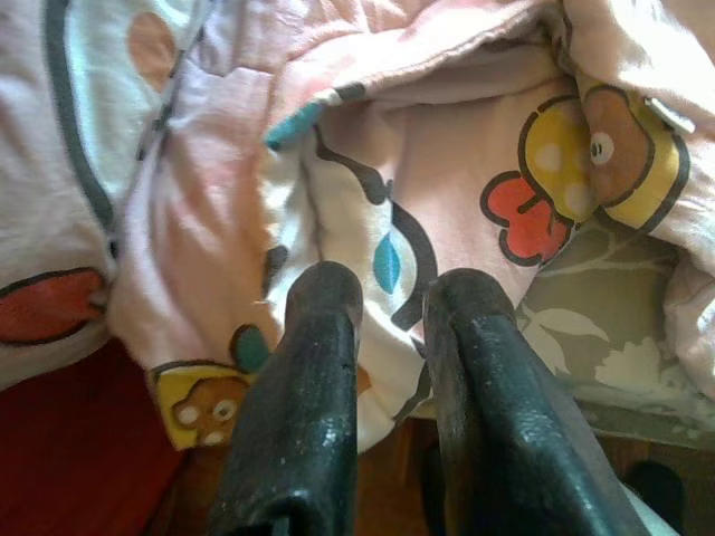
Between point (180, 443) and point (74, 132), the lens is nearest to point (74, 132).
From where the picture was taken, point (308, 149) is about 19.7 cm away.
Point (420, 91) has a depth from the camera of 20.6 cm.
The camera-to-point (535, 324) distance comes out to 24.6 cm.
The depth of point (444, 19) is 19.4 cm.
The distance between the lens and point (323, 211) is 19.7 cm.
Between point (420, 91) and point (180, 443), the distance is 23.4 cm.
